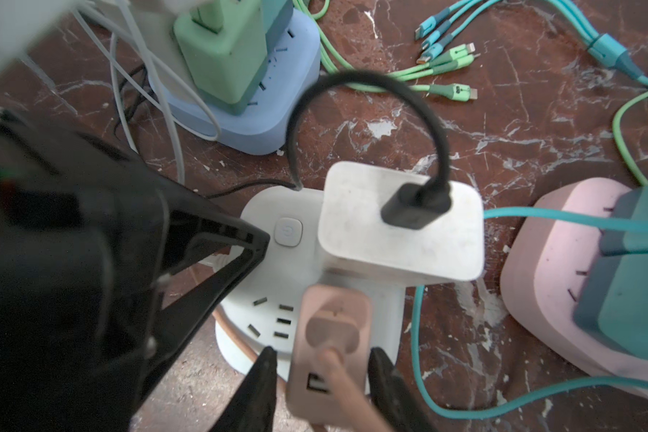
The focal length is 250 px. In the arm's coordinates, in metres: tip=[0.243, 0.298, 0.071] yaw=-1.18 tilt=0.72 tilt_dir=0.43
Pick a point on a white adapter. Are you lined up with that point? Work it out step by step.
White adapter: at (398, 232)
Where the gripper would land if lowered straight down: (316, 358)
Gap right in the image ≈ 0.025 m
Gap up in the image ≈ 0.039 m
Image right, in the arm's axes = (cos(yaw), sin(yaw)) = (cos(-1.18), sin(-1.18)) = (0.381, -0.925)
Image up, in the arm's axes = (-sin(yaw), cos(yaw)) = (0.925, 0.381)
Move = gap right × image right + gap up × image up = 0.025 × (0.381, -0.925) + 0.039 × (0.925, 0.381) = (0.046, -0.008) m
Goal = tip + move = (0.243, 0.298) + (0.046, -0.008) = (0.289, 0.290) m
Distance to move = √(0.046² + (-0.008)²) = 0.047 m
Lined up (within 0.02 m)? 0.047 ≥ 0.02, so no
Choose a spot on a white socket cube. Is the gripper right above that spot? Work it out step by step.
White socket cube: at (281, 281)
Where the gripper would land if lowered straight down: (316, 358)
Gap right in the image ≈ -0.019 m
Gap up in the image ≈ 0.027 m
Image right, in the arm's axes = (cos(yaw), sin(yaw)) = (cos(-1.18), sin(-1.18)) = (0.381, -0.925)
Image up, in the arm's axes = (-sin(yaw), cos(yaw)) = (0.925, 0.381)
Move = gap right × image right + gap up × image up = -0.019 × (0.381, -0.925) + 0.027 × (0.925, 0.381) = (0.018, 0.028) m
Goal = tip + move = (0.243, 0.298) + (0.018, 0.028) = (0.261, 0.326) m
Distance to move = √(0.018² + 0.028²) = 0.033 m
Lined up (within 0.02 m)? 0.033 ≥ 0.02, so no
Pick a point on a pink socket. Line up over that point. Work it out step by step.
Pink socket: at (551, 263)
Where the gripper would land if lowered straight down: (316, 358)
Gap right in the image ≈ 0.131 m
Gap up in the image ≈ 0.037 m
Image right, in the arm's axes = (cos(yaw), sin(yaw)) = (cos(-1.18), sin(-1.18)) = (0.381, -0.925)
Image up, in the arm's axes = (-sin(yaw), cos(yaw)) = (0.925, 0.381)
Move = gap right × image right + gap up × image up = 0.131 × (0.381, -0.925) + 0.037 × (0.925, 0.381) = (0.084, -0.107) m
Goal = tip + move = (0.243, 0.298) + (0.084, -0.107) = (0.327, 0.191) m
Distance to move = √(0.084² + (-0.107)²) = 0.136 m
Lined up before moving (within 0.02 m)? 0.136 ≥ 0.02, so no
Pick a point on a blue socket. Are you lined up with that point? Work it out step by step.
Blue socket: at (267, 112)
Where the gripper would land if lowered straight down: (316, 358)
Gap right in the image ≈ -0.031 m
Gap up in the image ≈ 0.123 m
Image right, in the arm's axes = (cos(yaw), sin(yaw)) = (cos(-1.18), sin(-1.18)) = (0.381, -0.925)
Image up, in the arm's axes = (-sin(yaw), cos(yaw)) = (0.925, 0.381)
Move = gap right × image right + gap up × image up = -0.031 × (0.381, -0.925) + 0.123 × (0.925, 0.381) = (0.102, 0.076) m
Goal = tip + move = (0.243, 0.298) + (0.102, 0.076) = (0.345, 0.374) m
Distance to move = √(0.102² + 0.076²) = 0.127 m
Lined up (within 0.02 m)? 0.127 ≥ 0.02, so no
